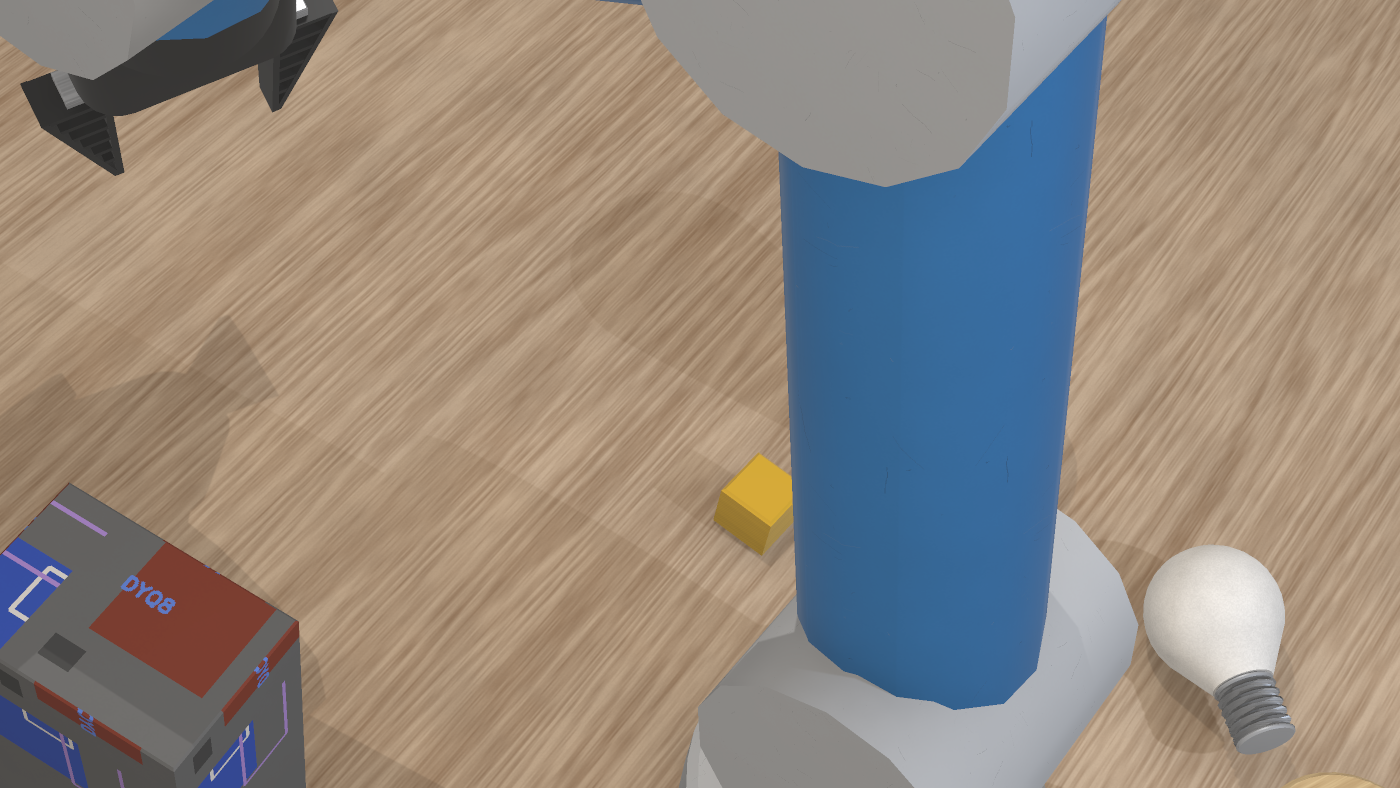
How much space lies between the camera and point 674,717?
33.24 inches

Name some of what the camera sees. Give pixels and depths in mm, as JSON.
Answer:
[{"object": "cube", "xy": [757, 504], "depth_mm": 877}]

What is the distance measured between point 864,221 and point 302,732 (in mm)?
312

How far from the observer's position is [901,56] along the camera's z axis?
455mm

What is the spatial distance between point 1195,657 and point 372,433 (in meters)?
0.363

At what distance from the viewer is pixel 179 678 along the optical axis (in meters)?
0.640

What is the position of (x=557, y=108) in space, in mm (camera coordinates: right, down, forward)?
(-71, -142, 1028)

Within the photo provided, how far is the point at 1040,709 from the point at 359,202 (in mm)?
442

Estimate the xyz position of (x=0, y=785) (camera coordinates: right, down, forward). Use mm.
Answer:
(-248, 139, 732)

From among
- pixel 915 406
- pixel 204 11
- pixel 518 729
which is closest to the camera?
pixel 915 406

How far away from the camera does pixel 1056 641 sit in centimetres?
69.8

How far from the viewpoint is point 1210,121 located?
1.086 m

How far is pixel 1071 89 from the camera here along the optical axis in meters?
0.505

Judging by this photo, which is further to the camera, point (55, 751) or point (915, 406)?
point (55, 751)

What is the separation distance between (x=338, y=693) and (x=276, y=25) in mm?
276

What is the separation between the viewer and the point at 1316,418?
0.981 meters

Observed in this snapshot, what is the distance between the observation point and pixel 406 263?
960 millimetres

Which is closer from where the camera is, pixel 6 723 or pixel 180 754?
pixel 180 754
